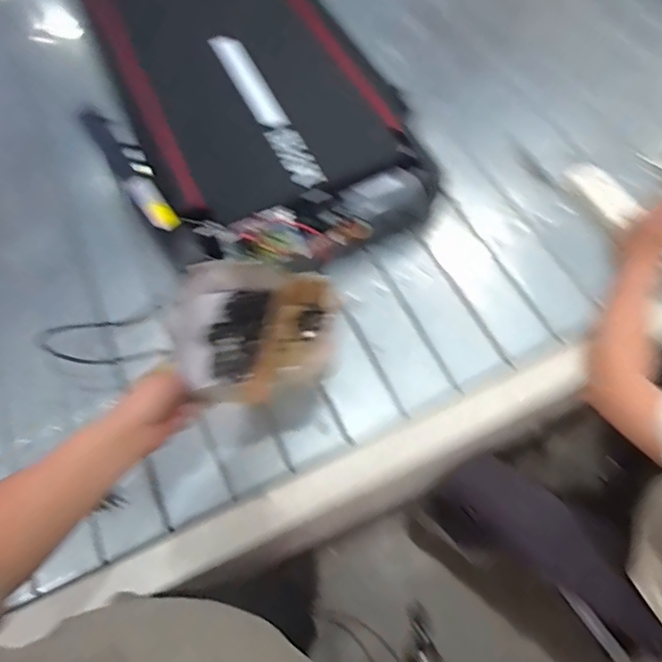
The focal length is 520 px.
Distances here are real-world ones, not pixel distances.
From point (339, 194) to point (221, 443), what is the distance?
50.8 centimetres

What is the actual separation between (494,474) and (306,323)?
3.383ft

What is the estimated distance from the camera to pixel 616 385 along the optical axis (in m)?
0.82

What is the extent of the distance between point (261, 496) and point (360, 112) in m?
0.80

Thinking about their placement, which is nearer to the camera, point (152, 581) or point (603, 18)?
point (152, 581)

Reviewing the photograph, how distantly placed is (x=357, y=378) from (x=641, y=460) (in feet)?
3.16

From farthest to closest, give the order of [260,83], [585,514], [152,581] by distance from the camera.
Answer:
1. [585,514]
2. [260,83]
3. [152,581]

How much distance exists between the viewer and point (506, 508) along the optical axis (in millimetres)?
1514

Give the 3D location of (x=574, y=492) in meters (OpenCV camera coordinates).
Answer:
(0.699, 0.463, 1.497)

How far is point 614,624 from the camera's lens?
4.327 ft

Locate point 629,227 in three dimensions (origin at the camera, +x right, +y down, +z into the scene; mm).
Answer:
(562, -194, 981)

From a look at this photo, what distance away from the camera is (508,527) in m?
1.50

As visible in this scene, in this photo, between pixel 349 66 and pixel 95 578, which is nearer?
pixel 95 578

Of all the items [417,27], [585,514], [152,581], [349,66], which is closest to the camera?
[152,581]

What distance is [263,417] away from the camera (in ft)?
2.81

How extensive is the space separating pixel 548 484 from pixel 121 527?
1217mm

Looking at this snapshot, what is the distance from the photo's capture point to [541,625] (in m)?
1.41

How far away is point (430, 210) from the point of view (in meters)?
1.04

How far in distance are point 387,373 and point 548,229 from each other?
446mm

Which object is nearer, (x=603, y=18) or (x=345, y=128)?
(x=345, y=128)

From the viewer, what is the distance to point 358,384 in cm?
91.4

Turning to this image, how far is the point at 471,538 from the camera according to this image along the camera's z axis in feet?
4.99

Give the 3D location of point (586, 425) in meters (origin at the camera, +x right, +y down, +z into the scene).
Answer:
(0.740, 0.273, 1.508)
